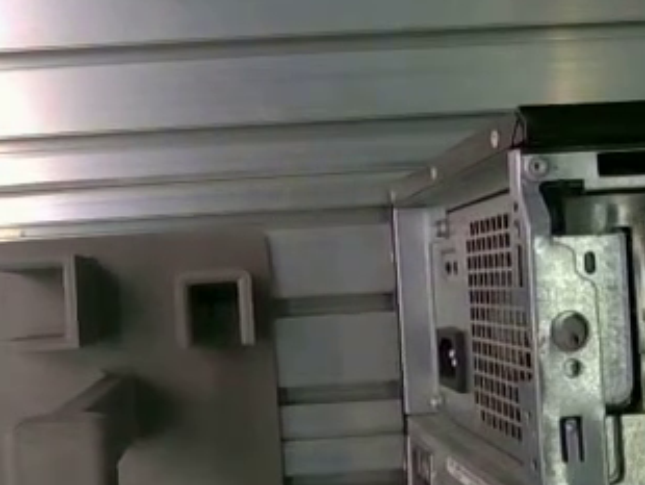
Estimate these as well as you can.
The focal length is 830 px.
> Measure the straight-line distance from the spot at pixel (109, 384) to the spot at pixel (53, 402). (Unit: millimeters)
Approximately 49 mm.
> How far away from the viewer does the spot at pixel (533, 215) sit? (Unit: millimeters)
Approximately 211 mm.
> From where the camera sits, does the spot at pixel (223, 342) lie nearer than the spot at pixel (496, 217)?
No.
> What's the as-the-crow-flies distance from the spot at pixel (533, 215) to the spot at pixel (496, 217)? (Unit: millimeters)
Approximately 69 mm.
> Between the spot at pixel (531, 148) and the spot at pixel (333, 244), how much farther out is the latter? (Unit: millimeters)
Approximately 162 mm.
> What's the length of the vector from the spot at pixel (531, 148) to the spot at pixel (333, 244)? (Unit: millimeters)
Approximately 171 mm.
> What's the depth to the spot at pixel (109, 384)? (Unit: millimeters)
Approximately 320 mm.
